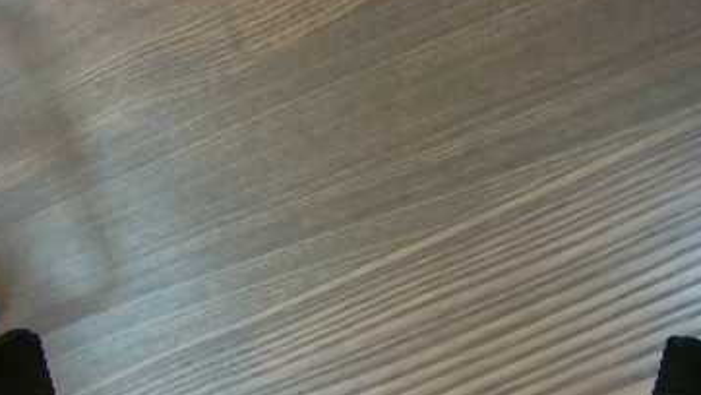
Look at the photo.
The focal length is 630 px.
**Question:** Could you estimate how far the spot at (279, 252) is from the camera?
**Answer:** 32.8 centimetres

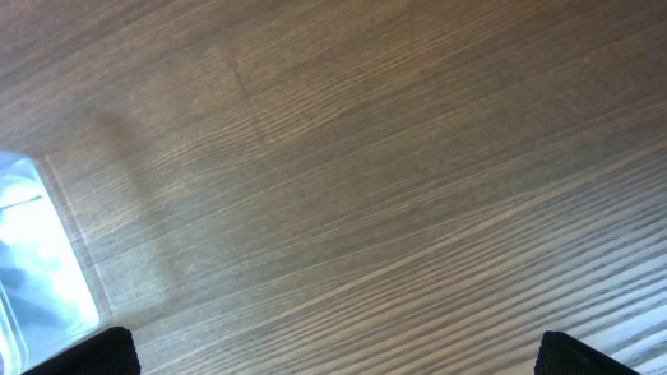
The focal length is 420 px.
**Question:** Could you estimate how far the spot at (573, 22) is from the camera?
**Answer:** 30.3 centimetres

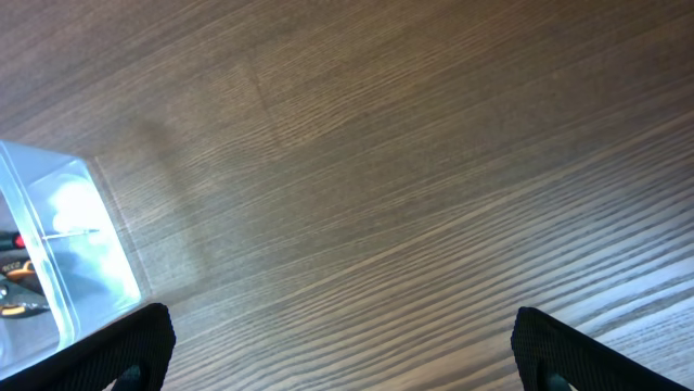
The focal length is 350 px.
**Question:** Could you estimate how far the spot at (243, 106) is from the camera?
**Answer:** 33.1 centimetres

